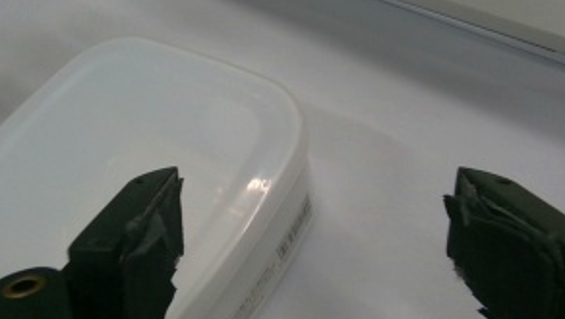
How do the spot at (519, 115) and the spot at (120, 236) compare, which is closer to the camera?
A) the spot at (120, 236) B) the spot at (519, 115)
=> A) the spot at (120, 236)
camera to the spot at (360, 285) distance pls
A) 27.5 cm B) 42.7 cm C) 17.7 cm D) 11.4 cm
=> C) 17.7 cm
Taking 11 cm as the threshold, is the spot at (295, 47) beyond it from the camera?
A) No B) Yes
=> B) Yes
